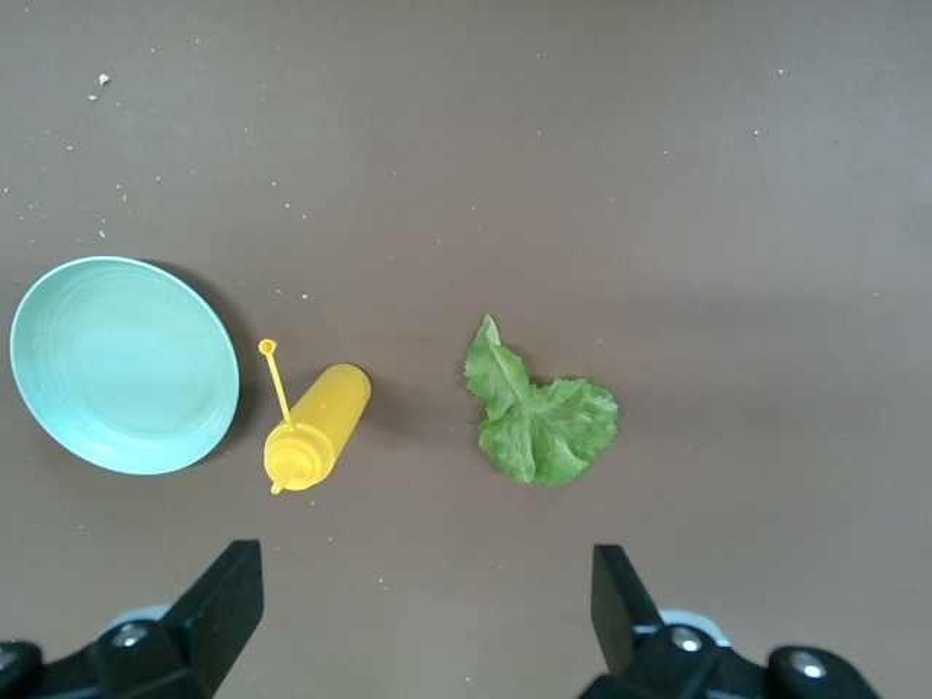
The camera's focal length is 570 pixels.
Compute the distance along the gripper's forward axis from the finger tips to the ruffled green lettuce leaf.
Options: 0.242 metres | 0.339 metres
0.339 metres
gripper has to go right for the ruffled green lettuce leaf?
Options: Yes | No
Yes
